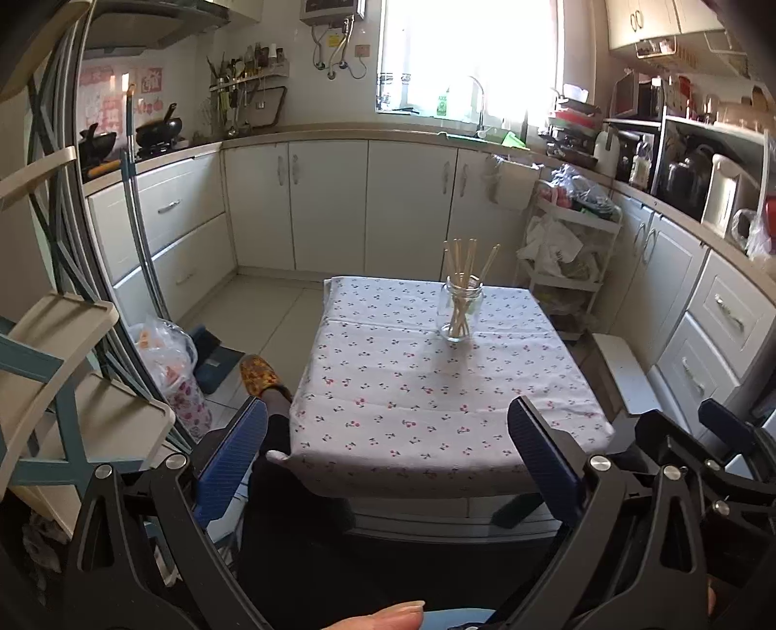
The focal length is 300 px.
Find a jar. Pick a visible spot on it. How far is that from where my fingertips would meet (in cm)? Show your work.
Where the fingertips would meet: at (385, 393), depth ≈ 13.1 cm
Jar: at (459, 307), depth ≈ 54.2 cm
Ahead = object depth − fingertip depth = 54.2 − 13.1 = 41.1 cm
Right of the fingertips ≈ 13.6 cm
Down from the fingertips ≈ -5.0 cm
Total distance = √(ahead² + right² + down²) = √(41.1² + 13.6² + (-5.0)²) = 43.6 cm
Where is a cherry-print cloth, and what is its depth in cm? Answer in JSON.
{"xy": [397, 410], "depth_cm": 43.7}
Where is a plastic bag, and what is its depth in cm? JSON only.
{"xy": [165, 348], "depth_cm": 64.6}
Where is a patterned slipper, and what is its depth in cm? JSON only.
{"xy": [257, 372], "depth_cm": 90.1}
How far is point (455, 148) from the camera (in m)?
1.068
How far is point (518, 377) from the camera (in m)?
0.502
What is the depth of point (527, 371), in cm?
51.5
